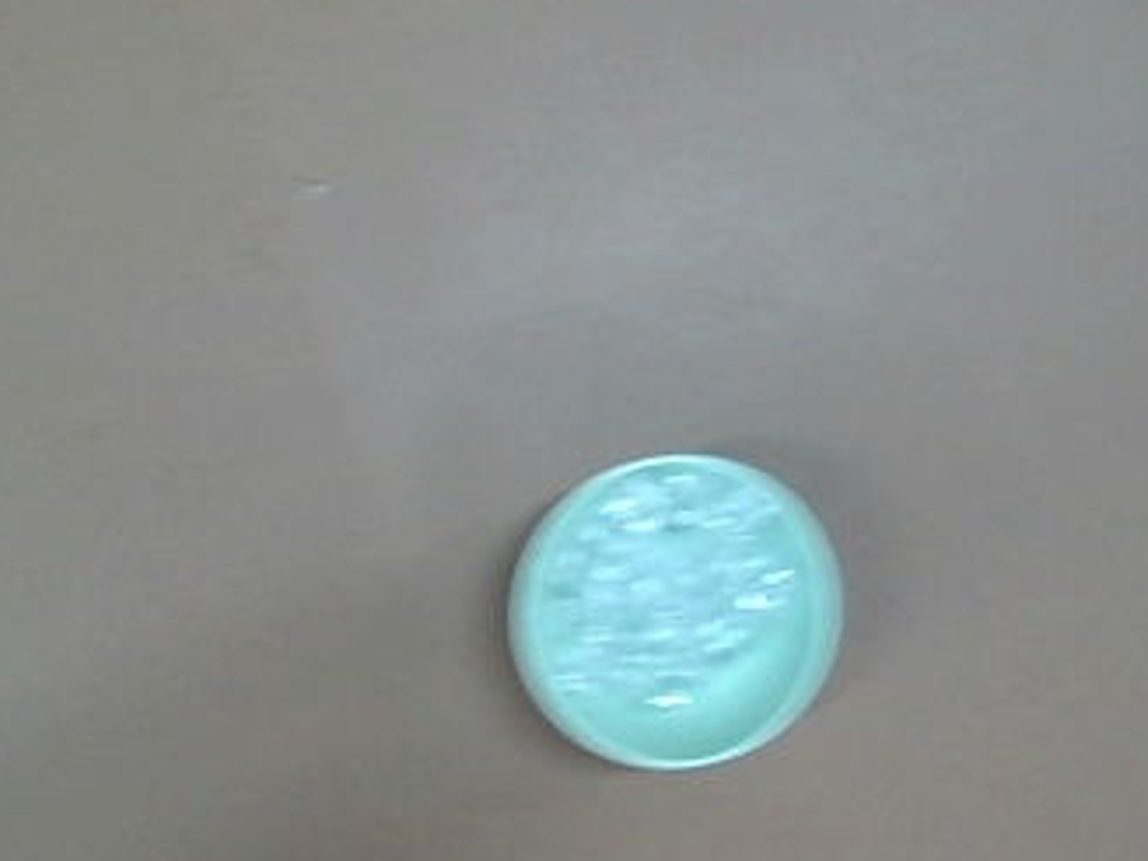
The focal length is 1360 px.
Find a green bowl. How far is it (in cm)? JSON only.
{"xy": [761, 684], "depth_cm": 59.9}
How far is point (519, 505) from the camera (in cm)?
61.7
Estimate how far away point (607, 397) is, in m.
0.617
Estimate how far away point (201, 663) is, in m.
0.607
